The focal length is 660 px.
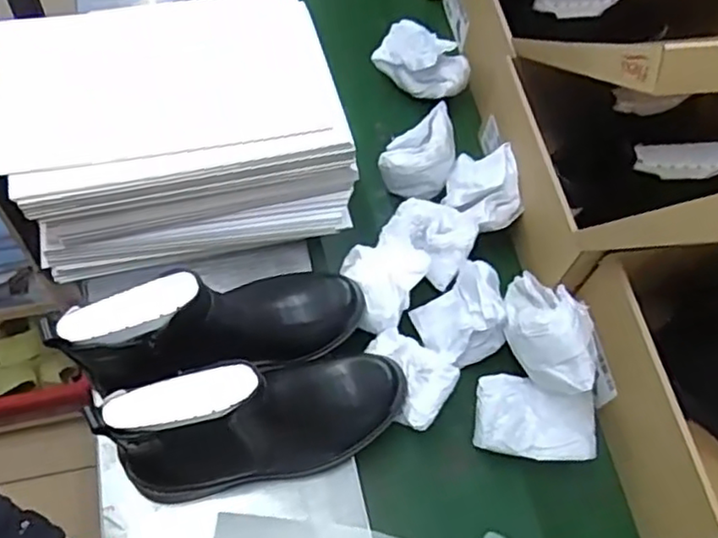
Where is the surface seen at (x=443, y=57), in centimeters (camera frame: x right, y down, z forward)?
(10.4, -26.2, 83.4)

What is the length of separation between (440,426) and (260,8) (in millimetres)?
467

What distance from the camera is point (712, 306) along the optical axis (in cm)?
65.5

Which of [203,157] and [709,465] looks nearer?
[203,157]

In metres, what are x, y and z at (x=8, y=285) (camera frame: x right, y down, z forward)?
(-0.496, 0.022, 0.903)

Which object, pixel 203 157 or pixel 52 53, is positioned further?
pixel 52 53

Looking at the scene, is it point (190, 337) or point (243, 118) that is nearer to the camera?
point (190, 337)

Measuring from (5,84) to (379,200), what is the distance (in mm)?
422

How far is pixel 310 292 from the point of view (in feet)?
2.050

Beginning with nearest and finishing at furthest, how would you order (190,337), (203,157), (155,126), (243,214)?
(190,337) < (203,157) < (243,214) < (155,126)

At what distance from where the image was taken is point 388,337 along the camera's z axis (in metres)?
0.644

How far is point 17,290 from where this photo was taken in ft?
2.963

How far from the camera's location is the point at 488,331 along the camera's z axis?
647mm

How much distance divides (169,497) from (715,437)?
533 millimetres

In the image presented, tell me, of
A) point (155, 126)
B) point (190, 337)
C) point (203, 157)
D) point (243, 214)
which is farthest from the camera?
point (155, 126)

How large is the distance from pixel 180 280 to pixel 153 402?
0.305ft

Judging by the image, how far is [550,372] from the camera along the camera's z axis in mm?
579

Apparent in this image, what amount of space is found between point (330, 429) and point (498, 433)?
6.35 inches

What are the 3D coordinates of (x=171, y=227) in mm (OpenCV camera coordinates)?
(-185, -41, 640)

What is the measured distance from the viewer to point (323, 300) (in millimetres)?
625

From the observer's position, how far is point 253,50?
70.8cm

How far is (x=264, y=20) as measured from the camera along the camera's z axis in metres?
0.693

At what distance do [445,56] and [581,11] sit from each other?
0.160 metres
